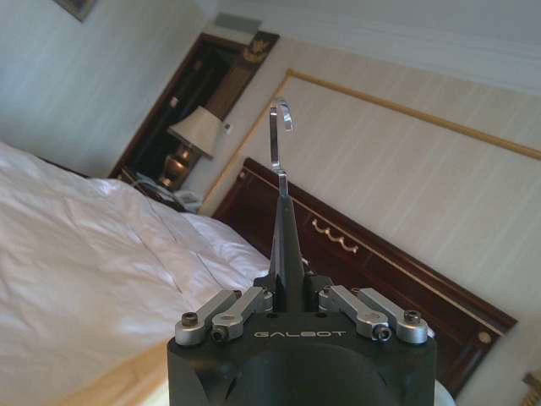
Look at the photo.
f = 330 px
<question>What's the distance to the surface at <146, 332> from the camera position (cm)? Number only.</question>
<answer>82.1</answer>
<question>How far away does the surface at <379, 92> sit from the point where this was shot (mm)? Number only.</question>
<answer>2294</answer>
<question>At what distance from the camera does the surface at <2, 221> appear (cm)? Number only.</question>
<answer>87.2</answer>
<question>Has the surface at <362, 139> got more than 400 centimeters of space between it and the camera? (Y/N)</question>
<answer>N</answer>
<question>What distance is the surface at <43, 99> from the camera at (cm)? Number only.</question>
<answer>305.9</answer>
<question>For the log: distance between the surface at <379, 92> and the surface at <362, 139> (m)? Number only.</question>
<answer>0.368</answer>
